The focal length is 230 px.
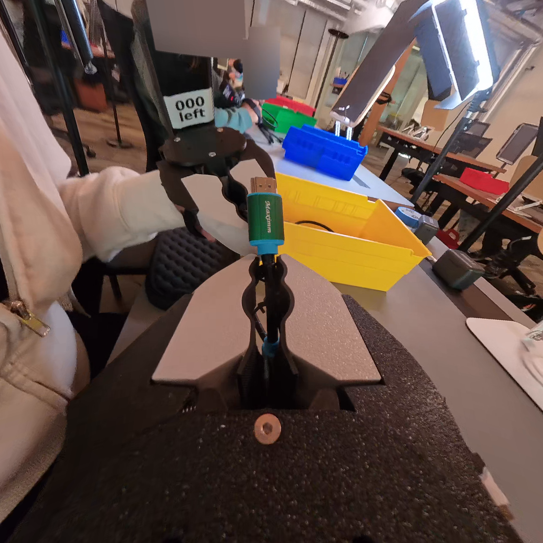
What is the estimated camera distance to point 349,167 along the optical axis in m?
0.814

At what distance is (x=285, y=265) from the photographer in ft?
0.377

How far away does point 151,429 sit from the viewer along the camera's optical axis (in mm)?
53

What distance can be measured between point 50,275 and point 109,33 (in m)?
0.974

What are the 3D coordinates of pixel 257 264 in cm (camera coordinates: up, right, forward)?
(0.4, -0.7, 12.1)

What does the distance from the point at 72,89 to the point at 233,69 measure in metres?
3.504

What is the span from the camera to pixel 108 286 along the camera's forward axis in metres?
1.092

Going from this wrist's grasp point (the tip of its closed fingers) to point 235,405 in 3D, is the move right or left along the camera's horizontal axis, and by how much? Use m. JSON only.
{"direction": "left", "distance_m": 0.033}

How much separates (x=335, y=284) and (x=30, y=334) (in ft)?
1.267

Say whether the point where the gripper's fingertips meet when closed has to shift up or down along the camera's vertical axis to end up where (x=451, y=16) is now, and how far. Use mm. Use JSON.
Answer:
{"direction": "up", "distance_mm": 629}

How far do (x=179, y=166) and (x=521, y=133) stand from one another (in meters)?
3.351

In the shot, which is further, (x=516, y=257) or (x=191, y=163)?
(x=516, y=257)

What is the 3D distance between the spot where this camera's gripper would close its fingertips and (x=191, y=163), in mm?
107

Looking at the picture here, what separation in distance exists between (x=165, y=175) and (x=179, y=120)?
0.058m

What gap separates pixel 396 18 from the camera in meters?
0.931

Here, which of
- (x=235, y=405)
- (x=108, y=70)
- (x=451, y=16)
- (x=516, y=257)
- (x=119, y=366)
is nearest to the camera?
(x=119, y=366)

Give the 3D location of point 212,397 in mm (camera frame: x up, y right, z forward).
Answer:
(-33, -15, 59)

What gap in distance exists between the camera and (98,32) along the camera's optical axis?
2065 millimetres

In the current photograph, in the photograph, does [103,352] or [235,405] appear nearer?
[235,405]

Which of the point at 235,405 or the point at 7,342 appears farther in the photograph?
the point at 235,405

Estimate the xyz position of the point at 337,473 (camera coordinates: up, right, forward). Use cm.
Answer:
(-3.9, 1.3, 4.4)

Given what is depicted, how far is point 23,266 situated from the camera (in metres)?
0.152

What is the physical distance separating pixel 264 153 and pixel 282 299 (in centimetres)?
14.8

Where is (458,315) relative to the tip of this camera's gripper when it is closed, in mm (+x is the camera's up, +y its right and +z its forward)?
(-91, 356, 286)

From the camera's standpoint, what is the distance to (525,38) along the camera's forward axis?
11.914 ft

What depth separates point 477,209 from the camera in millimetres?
1679

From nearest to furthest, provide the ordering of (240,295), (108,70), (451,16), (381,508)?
(381,508)
(240,295)
(451,16)
(108,70)
